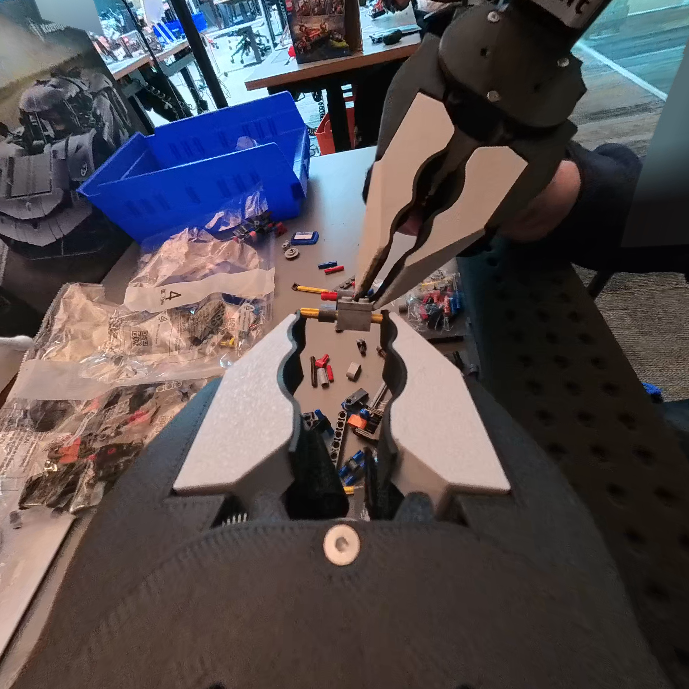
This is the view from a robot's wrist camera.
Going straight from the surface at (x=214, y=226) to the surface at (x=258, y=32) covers 590.8 centimeters.
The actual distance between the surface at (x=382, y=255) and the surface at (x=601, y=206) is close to 23.8 centimeters.
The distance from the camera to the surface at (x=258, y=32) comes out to 420.6 centimeters.
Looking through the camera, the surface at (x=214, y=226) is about 38.7 centimeters away.
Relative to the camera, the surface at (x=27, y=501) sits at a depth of 22.5 centimeters.
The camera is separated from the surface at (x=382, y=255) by 13.2 centimeters.
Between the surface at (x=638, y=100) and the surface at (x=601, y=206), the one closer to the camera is the surface at (x=601, y=206).
